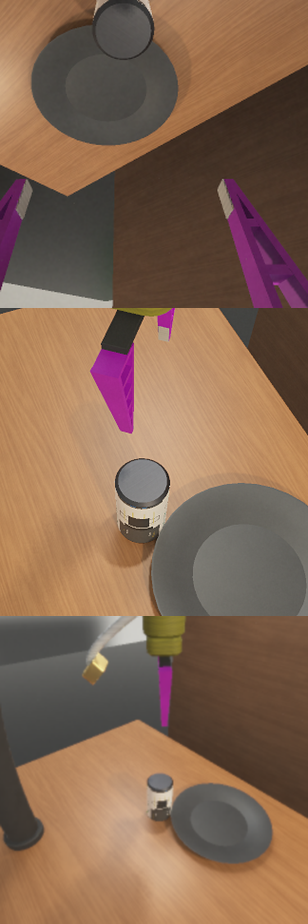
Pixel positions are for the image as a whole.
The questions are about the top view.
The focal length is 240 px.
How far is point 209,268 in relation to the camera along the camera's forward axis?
60.0 cm

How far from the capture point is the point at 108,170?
630mm

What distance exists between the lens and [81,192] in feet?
6.696

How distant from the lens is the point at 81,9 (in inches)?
12.77

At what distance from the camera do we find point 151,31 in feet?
0.802

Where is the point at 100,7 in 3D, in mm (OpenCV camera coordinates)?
(-54, -145, 223)

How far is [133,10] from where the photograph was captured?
0.742 ft

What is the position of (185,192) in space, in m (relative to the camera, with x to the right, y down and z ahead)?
(0.086, 0.109, 0.739)

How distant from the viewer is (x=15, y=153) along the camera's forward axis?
21.43 inches

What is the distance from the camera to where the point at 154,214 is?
0.766 meters

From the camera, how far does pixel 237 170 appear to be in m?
0.674
